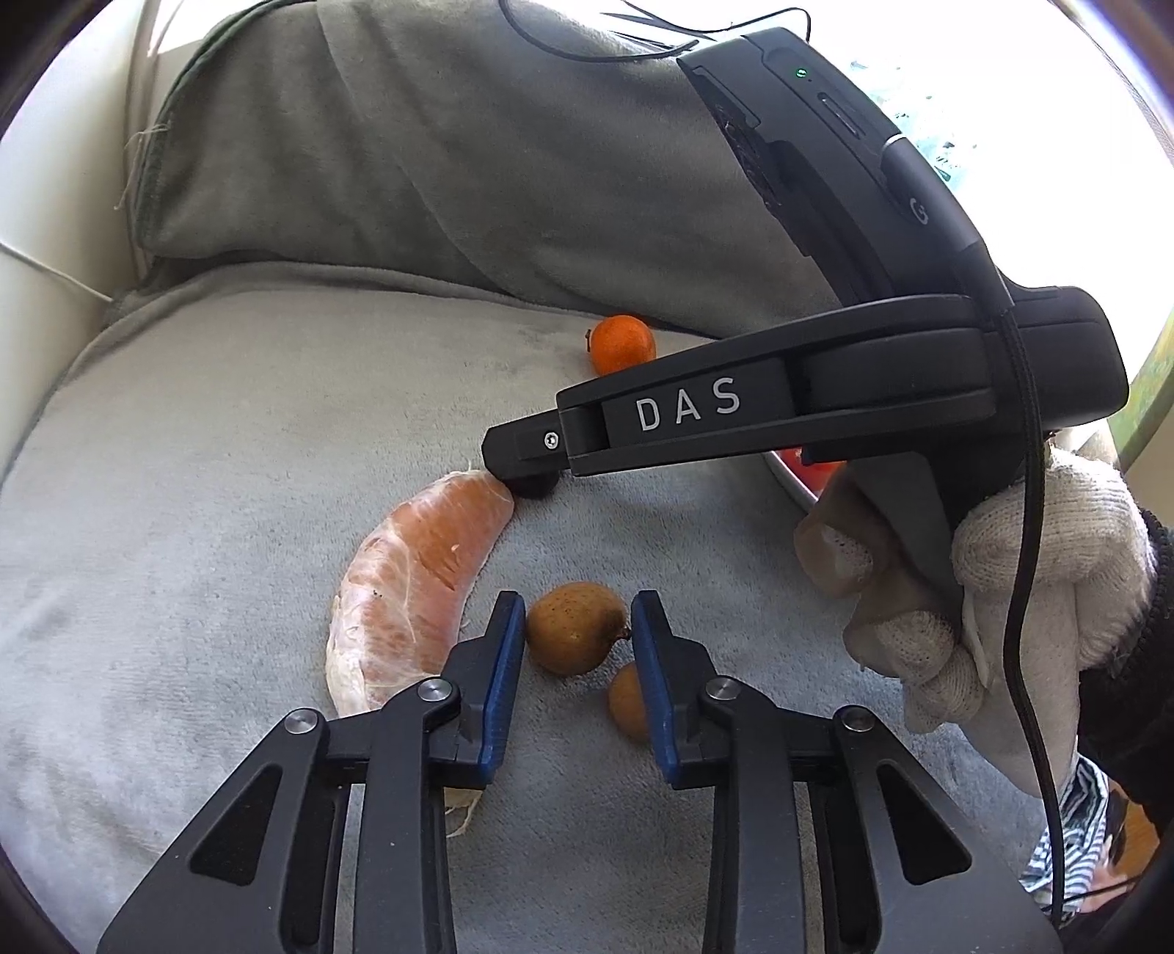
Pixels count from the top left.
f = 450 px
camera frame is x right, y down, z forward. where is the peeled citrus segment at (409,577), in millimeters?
-47, 25, 118

